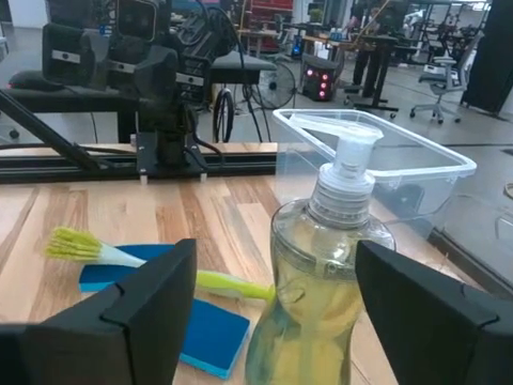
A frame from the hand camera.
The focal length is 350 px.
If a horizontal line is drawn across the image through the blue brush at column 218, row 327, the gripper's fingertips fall above it.
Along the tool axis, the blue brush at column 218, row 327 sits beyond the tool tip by 6.8 inches.
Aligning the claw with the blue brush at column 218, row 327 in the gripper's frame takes 1.4 inches to the left and 7.2 inches down.
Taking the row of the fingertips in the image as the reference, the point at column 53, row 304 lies below it.
